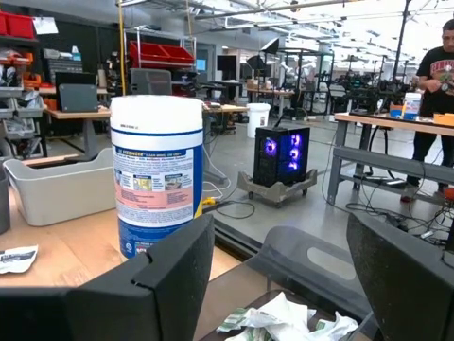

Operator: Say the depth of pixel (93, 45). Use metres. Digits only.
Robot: 4.28
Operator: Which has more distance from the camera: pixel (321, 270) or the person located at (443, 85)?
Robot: person located at (443, 85)
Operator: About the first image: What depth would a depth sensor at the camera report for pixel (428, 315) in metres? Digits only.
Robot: 0.06
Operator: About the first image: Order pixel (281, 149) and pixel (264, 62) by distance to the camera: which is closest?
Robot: pixel (281, 149)
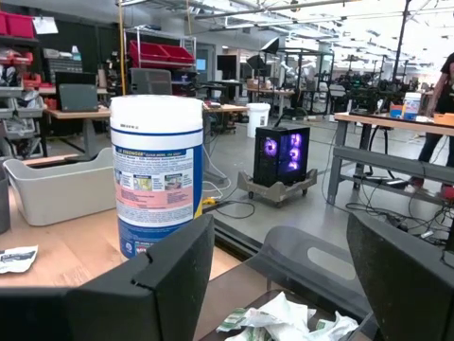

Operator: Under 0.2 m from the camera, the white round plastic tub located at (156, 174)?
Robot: No
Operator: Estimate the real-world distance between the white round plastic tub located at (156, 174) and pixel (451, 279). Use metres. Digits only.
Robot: 0.33
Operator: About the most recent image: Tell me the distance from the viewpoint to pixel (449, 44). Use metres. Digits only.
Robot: 4.02
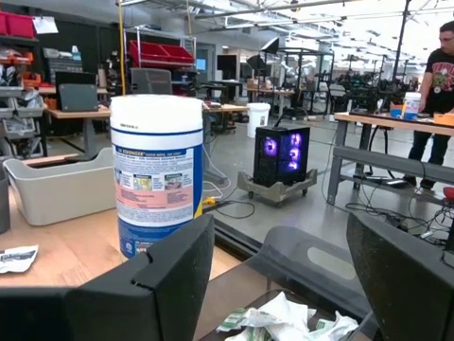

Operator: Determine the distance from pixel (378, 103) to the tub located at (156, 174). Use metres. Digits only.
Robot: 2.32
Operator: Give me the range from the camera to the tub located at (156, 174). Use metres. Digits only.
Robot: 0.36
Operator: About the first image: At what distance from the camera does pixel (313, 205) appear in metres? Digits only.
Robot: 2.82
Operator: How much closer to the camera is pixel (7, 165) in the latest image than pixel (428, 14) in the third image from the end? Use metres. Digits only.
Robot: 3.48
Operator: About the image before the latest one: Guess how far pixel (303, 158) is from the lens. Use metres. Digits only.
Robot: 3.04
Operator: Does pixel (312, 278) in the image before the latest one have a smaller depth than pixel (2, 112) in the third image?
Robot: Yes
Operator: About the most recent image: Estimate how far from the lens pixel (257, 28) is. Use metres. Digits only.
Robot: 5.30
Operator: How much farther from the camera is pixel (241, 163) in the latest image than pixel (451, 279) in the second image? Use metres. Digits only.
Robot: 3.78
